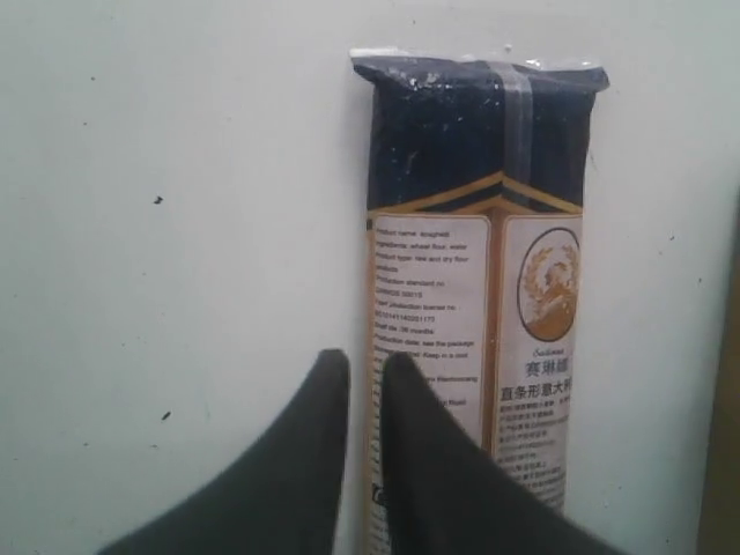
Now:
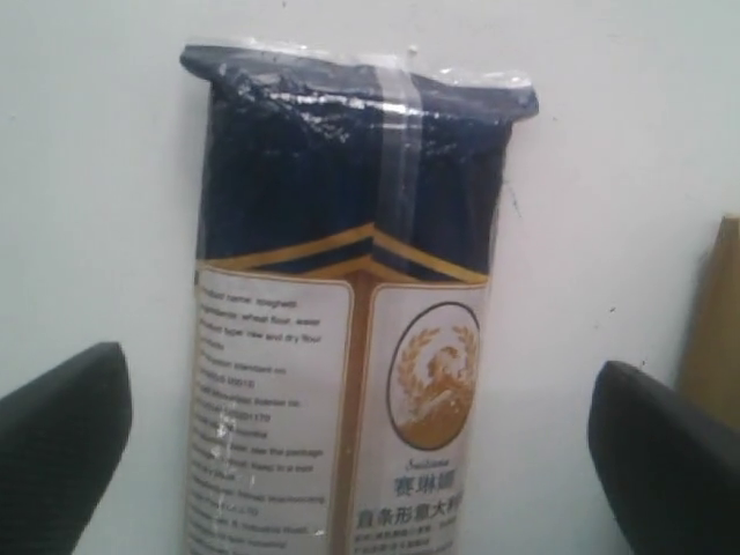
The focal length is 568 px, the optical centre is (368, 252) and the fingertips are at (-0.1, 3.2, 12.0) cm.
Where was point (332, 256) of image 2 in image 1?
[473, 197]
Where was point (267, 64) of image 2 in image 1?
[415, 65]
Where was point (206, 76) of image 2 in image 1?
[370, 78]
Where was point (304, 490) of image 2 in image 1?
[462, 372]
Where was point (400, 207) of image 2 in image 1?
[520, 158]
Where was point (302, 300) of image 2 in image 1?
[453, 231]
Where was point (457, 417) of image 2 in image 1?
[567, 317]
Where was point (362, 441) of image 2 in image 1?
[501, 334]
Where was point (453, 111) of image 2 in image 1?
[552, 87]
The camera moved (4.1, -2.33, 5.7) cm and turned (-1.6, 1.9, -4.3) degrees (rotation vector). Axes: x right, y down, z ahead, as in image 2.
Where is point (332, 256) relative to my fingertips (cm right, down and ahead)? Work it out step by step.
Same point in image 1: (473, 197)
Lens distortion: small
With the camera's turn undone = (473, 197) rotated by (1.6, -1.9, 4.3) degrees = (458, 189)
Disparity in x = 458 - 332 = 126 px
Pixels from centre = 458 - 368 = 90 px
Depth = (focal length * move right - pixels from centre * move ahead) / disparity = (568 * 4.1 - 90 * 5.7) / 126 = (2328.8 - 513) / 126 = 1815.8 / 126 = 14.4 cm
Right of the camera = (x - centre x) * depth / focal length = (332 - 368) * 14.4 / 568 = -0.9 cm
Down from the camera = (y - centre y) * depth / focal length = (256 - 252) * 14.4 / 568 = 0.1 cm
From the fingertips = (right, down, depth) - fingertips = (-0.9, 0.1, 14.4) - (-0.1, 3.2, 12.0) = (-0.8, -3.1, 2.4) cm
Between the fingers? no
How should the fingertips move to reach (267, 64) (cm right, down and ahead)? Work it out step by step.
Same point in image 1: (415, 65)
Lens distortion: small
With the camera's turn undone = (415, 65) rotated by (1.6, -1.9, 4.3) degrees = (411, 51)
Disparity in x = 411 - 267 = 144 px
Pixels from centre = 411 - 368 = 43 px
Depth = (focal length * move right - pixels from centre * move ahead) / disparity = (568 * 4.1 - 43 * 5.7) / 144 = (2328.8 - 245.1) / 144 = 2083.7 / 144 = 14.5 cm
Right of the camera = (x - centre x) * depth / focal length = (267 - 368) * 14.5 / 568 = -2.6 cm
Down from the camera = (y - centre y) * depth / focal length = (64 - 252) * 14.5 / 568 = -4.8 cm
From the fingertips = (right, down, depth) - fingertips = (-2.6, -4.8, 14.5) - (-0.1, 3.2, 12.0) = (-2.5, -8.0, 2.5) cm
Between the fingers? no
